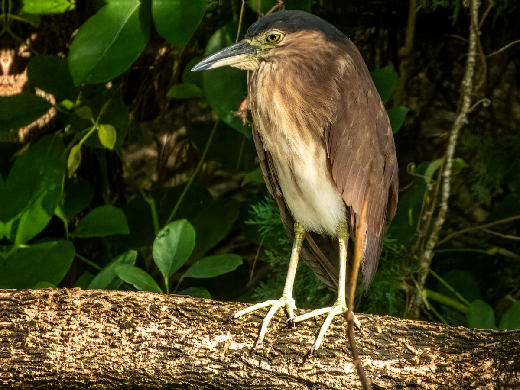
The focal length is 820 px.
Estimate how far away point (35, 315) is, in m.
0.848
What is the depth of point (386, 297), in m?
1.195
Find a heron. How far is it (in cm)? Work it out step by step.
Pixel: (316, 150)
Edges: (293, 10), (345, 311)
Apparent span = √((345 − 293)² + (311 − 10)²) = 305 px
Actual span ≈ 34.0 cm
Distance = focal length × actual span ÷ apparent span = 820 × 34.0 ÷ 305 = 91.4 cm
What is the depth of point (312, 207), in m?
0.954
